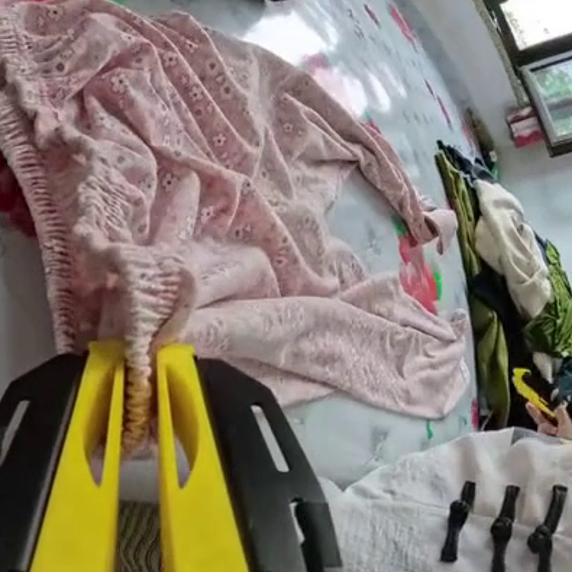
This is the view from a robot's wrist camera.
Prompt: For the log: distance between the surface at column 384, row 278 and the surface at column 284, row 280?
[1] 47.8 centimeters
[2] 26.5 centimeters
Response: [2]

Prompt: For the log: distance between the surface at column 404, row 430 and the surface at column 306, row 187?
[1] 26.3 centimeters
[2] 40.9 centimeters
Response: [2]

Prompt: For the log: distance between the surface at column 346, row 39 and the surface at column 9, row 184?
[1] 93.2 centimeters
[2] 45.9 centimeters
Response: [1]

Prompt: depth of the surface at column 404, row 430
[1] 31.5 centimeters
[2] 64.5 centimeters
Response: [2]

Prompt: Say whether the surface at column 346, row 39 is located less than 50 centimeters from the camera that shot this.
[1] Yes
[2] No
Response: [2]

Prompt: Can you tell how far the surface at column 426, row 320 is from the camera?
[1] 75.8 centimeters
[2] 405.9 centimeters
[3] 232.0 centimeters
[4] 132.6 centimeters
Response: [1]

